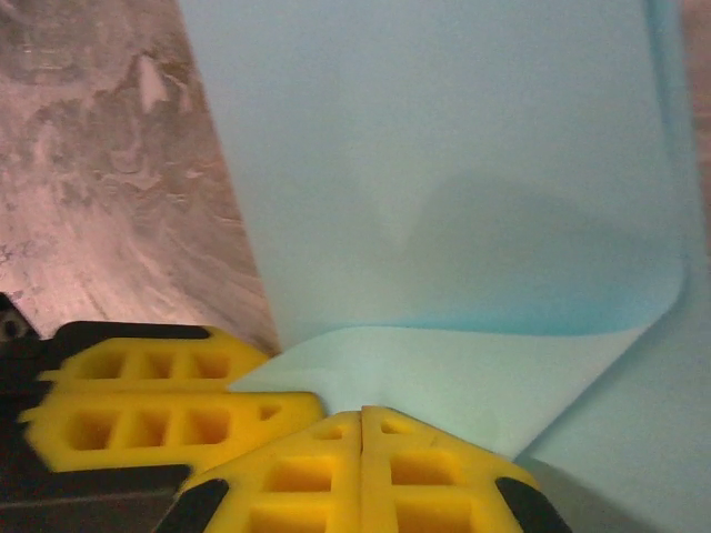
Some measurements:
The distance from the camera to the spot at pixel column 61, row 486 is 3.2 in.
The estimated depth of the spot at pixel column 176, row 265 from the camera is 6.8 in.
Of the spot at pixel column 260, row 180 and the spot at pixel column 171, row 302, the one in front from the camera's view is the spot at pixel column 260, row 180.
From where the picture was taken, the spot at pixel column 601, row 27 is about 2.1 in away.
The spot at pixel column 412, row 332 is at a depth of 3.4 in.
The depth of the spot at pixel column 334, row 176 is 3.7 in.
